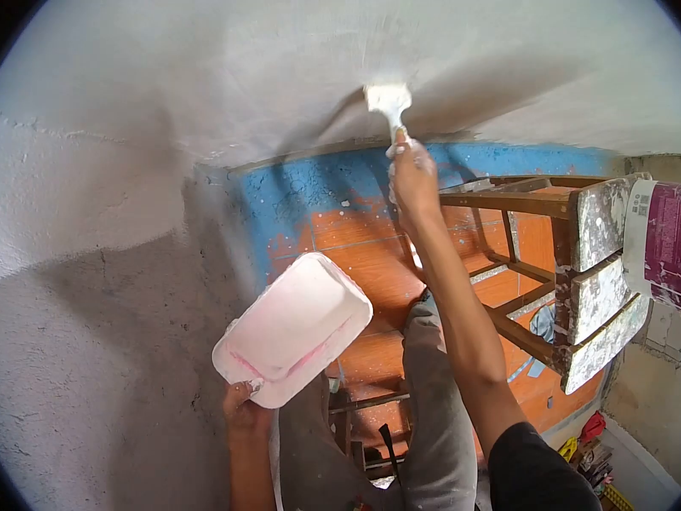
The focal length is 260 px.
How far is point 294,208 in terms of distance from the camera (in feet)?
2.86

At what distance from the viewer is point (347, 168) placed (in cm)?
85.2

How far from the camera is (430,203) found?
28.8 cm

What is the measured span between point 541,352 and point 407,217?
1.078ft

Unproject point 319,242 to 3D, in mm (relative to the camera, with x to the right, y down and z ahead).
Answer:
(-72, -45, 893)

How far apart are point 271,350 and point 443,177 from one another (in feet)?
2.73

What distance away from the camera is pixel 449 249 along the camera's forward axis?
0.29m

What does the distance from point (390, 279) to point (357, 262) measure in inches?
5.32

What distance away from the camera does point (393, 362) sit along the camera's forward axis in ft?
3.26

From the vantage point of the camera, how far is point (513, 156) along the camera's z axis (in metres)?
0.86

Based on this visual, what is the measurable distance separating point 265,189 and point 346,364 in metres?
0.72

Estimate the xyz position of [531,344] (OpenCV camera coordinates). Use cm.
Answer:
(33.8, 15.6, 35.4)

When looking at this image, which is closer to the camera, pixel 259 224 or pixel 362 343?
pixel 259 224

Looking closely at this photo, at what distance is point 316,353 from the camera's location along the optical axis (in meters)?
0.33

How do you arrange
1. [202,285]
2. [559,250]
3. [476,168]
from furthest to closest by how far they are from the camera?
1. [476,168]
2. [202,285]
3. [559,250]

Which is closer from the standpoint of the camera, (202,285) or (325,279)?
(325,279)

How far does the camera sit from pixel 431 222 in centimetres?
28.8

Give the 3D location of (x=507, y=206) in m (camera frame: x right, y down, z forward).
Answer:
(0.267, -0.082, 0.355)

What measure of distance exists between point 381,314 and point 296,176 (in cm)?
58.9

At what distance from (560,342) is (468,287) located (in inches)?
7.56

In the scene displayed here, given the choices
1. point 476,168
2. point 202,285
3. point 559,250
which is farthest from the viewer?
point 476,168

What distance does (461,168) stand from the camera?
0.87m
